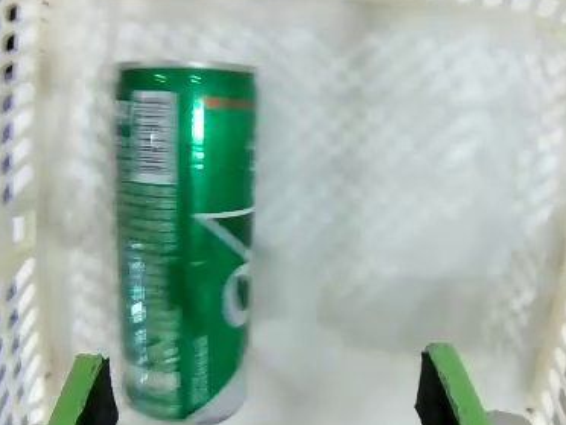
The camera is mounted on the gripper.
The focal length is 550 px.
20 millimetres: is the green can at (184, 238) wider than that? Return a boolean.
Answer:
True
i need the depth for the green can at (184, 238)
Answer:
About 17 centimetres.
